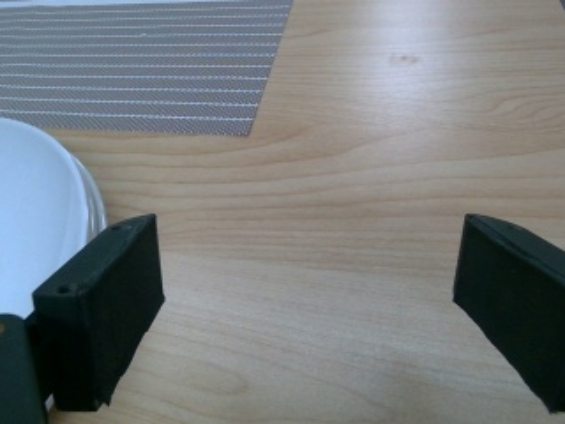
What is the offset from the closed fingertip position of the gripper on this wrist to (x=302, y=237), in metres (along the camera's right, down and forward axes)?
(0.002, 0.002, 0.052)

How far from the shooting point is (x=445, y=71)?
0.720 feet

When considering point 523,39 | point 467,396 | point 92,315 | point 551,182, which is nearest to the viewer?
point 92,315

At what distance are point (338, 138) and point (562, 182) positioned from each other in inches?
3.96

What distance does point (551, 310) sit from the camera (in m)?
0.068

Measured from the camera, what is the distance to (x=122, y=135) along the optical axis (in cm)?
21.7

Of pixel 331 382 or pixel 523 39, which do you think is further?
pixel 523 39

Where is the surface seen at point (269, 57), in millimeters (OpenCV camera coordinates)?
(-9, -99, 246)

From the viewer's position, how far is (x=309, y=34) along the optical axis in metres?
0.258

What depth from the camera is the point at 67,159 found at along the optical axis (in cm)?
16.6

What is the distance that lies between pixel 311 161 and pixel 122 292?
0.424 ft

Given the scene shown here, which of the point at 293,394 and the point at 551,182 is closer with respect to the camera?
the point at 293,394

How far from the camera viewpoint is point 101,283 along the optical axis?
68 mm

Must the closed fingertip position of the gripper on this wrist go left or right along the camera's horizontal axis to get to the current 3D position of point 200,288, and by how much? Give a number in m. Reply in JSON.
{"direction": "left", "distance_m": 0.040}

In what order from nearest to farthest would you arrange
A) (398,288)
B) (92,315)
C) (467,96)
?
(92,315), (398,288), (467,96)

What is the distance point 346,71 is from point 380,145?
6.4cm

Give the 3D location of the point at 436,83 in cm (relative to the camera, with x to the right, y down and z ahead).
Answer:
(8.6, -7.1, 21.4)

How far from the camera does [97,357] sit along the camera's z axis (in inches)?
2.62

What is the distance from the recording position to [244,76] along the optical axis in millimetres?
237

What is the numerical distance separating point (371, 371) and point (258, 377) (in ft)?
0.127

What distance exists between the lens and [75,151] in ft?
0.699

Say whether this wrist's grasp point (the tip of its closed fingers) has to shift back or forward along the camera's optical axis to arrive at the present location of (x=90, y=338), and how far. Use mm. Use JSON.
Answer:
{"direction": "back", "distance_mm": 48}

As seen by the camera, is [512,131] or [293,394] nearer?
[293,394]

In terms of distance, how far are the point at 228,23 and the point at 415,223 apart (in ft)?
0.675

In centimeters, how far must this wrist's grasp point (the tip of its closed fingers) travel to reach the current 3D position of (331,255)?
4.8

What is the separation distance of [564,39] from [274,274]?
0.723 feet

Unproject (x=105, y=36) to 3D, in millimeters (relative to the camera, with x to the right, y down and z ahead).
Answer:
(-135, -133, 287)
